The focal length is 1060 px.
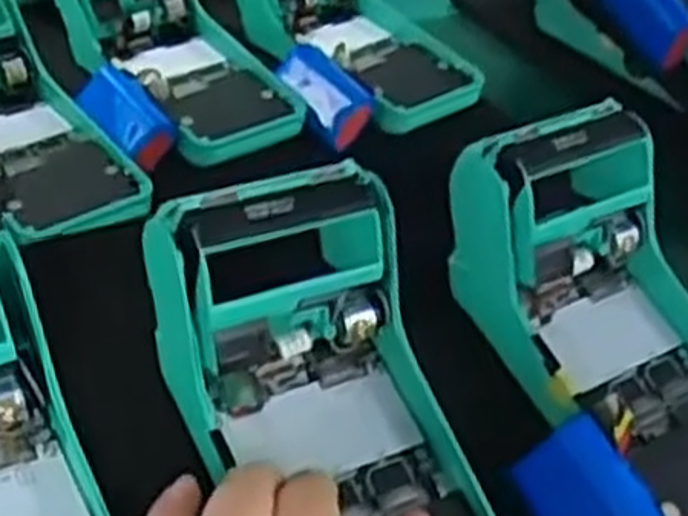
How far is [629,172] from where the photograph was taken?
0.399 metres

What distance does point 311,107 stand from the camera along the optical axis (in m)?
0.591

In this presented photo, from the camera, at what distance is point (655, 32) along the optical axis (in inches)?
23.38

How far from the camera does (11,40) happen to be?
0.573 metres

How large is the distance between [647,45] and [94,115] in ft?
1.006

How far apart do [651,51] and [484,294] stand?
0.278 m

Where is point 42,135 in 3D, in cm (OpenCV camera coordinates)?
(-16.0, -6.5, 56.0)

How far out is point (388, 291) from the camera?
0.351 meters

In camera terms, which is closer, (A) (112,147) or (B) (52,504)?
(B) (52,504)

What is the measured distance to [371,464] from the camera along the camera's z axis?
342mm

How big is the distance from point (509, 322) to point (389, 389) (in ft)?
0.169

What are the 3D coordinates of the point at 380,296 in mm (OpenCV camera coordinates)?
(12, 13, 351)

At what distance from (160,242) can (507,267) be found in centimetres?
12.6

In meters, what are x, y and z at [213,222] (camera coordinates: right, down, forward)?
(-0.039, -0.010, 0.314)

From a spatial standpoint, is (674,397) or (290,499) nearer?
(290,499)

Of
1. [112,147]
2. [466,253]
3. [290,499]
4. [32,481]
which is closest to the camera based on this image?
[290,499]

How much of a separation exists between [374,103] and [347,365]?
25.9 cm

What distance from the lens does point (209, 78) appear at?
0.612m

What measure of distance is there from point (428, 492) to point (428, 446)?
1.7 centimetres

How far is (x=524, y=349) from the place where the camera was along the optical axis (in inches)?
14.78

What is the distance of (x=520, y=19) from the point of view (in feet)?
2.399

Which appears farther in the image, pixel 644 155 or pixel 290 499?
pixel 644 155

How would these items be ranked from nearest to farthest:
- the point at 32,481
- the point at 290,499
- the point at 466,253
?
the point at 290,499
the point at 32,481
the point at 466,253
